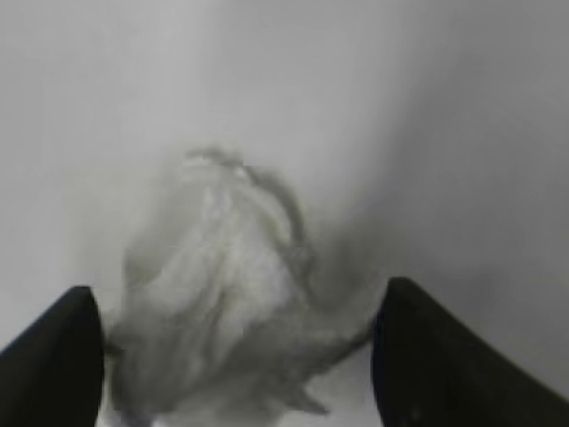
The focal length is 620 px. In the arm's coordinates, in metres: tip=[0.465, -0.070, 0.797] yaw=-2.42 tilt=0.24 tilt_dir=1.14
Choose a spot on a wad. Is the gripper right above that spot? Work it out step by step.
Wad: pixel (224, 305)
Where the gripper would land: (239, 335)
Offset right in the image ≈ -0.004 m
Offset up in the image ≈ 0.005 m
Image right, in the arm's axes = (cos(yaw), sin(yaw)) = (cos(-2.42), sin(-2.42)) = (-0.751, -0.661)
Image up, in the arm's axes = (-sin(yaw), cos(yaw)) = (0.661, -0.751)
Move = offset right × image right + offset up × image up = -0.004 × (-0.751, -0.661) + 0.005 × (0.661, -0.751) = (0.006, -0.001) m
New position = tip + move = (0.465, -0.070) + (0.006, -0.001) = (0.471, -0.071) m
Length of the move = √(0.006² + (-0.001)²) = 0.006 m
Lined up (within 0.02 m)? 0.006 < 0.02, so yes
